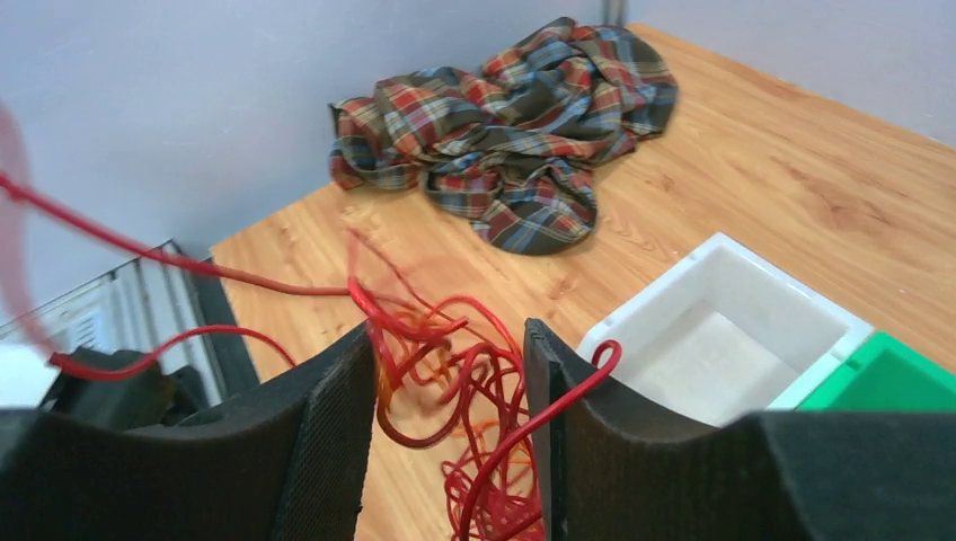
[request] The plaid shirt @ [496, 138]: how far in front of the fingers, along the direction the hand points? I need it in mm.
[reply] 352 millimetres.
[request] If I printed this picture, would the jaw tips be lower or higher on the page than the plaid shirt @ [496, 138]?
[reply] Lower.
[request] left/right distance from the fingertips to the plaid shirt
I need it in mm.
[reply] Right: 29 millimetres.
